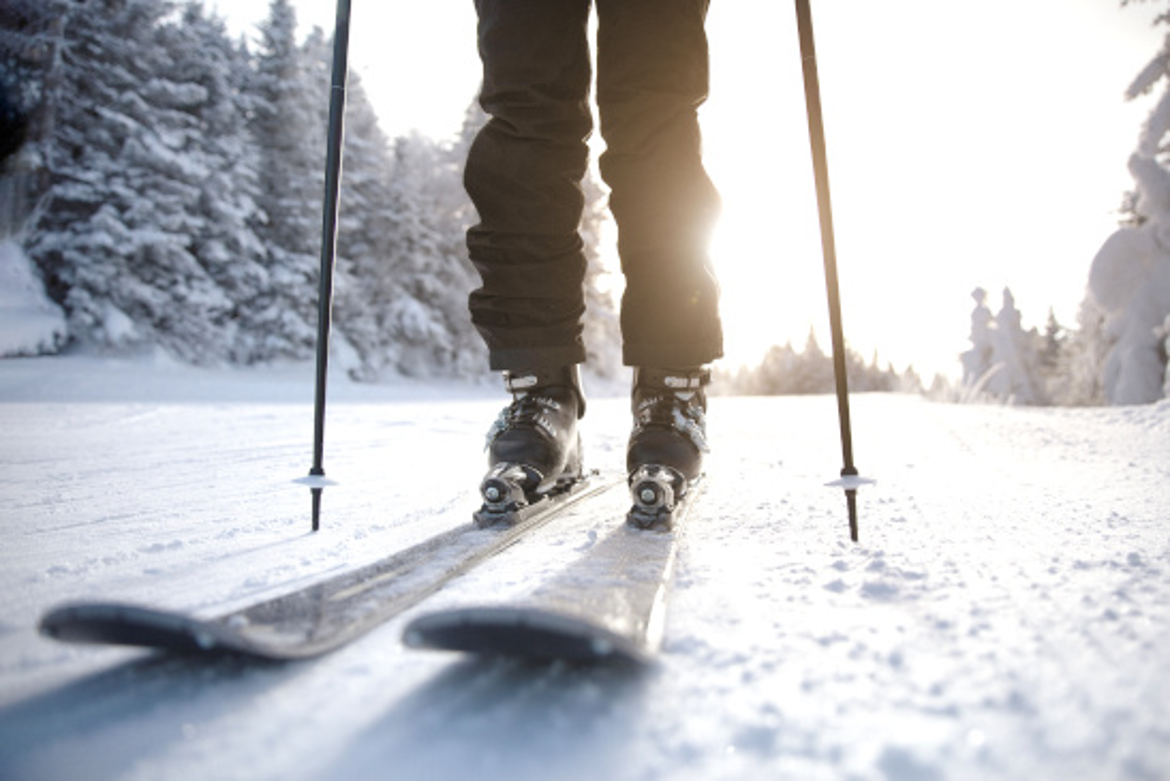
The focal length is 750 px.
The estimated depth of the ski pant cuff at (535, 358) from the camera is 112.7 cm.
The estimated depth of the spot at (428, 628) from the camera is 46.8 cm.
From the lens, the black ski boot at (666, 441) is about 103.2 cm away.
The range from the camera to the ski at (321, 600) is 60.9 cm.
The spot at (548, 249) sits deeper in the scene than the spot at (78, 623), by 67.8 cm.
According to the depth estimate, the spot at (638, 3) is 111.3 cm from the camera.
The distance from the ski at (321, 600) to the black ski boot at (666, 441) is 54.1 cm.
